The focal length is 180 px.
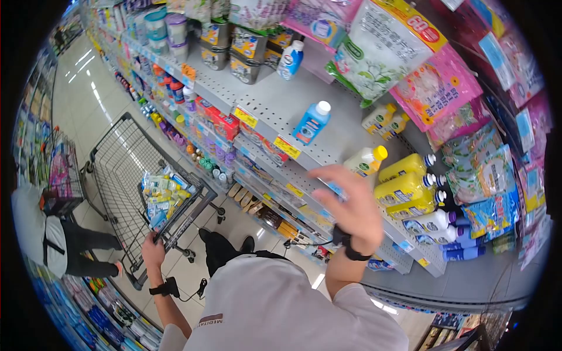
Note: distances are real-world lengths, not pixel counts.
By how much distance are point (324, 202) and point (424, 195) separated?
0.323m

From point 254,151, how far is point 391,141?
568mm

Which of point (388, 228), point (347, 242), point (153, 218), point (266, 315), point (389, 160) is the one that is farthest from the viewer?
point (153, 218)

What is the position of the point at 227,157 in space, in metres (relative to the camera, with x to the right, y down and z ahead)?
(-0.333, -0.099, 1.013)

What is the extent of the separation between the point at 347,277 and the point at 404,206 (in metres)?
0.263

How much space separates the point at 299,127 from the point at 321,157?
0.110 m

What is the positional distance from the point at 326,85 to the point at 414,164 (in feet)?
1.408

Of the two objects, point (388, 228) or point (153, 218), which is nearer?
point (388, 228)

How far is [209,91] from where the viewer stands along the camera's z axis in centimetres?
52.8

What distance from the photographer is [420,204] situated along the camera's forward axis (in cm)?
38.3

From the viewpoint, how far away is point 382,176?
1.712 feet

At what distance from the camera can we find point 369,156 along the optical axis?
399 mm

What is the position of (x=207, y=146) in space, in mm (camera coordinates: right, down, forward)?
(-485, -174, 1058)

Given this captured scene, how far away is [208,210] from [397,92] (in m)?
1.488

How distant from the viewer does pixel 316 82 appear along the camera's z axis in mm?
609

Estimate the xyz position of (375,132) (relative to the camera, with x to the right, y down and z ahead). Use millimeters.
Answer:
(334, -152, 589)

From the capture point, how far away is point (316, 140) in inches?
20.16

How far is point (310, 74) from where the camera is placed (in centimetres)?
60.6

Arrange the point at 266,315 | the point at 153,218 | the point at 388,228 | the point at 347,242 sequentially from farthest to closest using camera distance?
the point at 153,218 > the point at 388,228 > the point at 347,242 > the point at 266,315

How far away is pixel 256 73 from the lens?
0.544 meters

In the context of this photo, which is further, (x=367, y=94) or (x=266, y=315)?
(x=367, y=94)

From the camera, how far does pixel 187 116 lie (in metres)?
0.822
